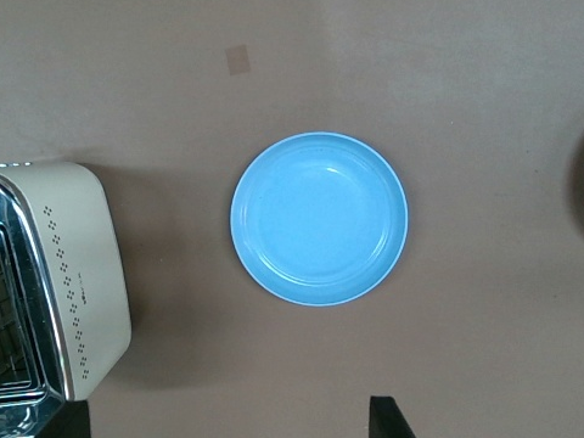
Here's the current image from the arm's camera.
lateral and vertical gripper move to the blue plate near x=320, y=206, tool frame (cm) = right: 7.6, up: 5.6
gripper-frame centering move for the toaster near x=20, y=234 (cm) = left: 19.2, up: 3.9
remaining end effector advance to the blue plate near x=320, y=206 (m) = 0.386
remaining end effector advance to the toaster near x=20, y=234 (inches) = 9.1
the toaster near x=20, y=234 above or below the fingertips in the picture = above
